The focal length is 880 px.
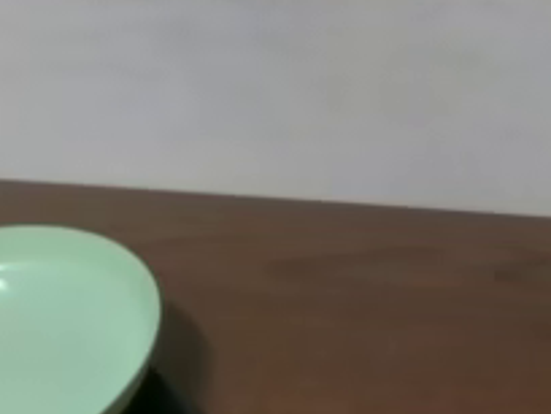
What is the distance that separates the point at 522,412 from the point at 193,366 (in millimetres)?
167

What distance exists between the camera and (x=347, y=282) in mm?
527

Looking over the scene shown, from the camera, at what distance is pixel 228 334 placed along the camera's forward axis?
48.0cm

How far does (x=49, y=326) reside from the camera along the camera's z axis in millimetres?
437

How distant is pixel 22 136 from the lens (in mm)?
674

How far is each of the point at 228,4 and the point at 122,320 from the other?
0.855ft

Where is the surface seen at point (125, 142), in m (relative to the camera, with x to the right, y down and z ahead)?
(-0.104, -0.044, 0.656)

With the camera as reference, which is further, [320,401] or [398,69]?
[398,69]

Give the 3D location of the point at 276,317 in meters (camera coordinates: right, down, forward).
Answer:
(0.002, 0.063, 0.493)

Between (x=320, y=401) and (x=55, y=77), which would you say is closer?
(x=320, y=401)

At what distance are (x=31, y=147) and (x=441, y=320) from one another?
0.347 metres

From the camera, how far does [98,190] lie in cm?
66.8

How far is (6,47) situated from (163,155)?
0.126 metres

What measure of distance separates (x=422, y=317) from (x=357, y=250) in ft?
0.300

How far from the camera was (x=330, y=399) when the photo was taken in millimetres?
419

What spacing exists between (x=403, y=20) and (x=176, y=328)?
24.7 centimetres

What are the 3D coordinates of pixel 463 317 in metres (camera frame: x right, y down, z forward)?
(0.106, 0.062, 0.484)

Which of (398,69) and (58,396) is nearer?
(58,396)

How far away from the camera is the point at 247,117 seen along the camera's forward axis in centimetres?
62.7

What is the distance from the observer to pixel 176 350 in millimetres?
465

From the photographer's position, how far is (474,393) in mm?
417
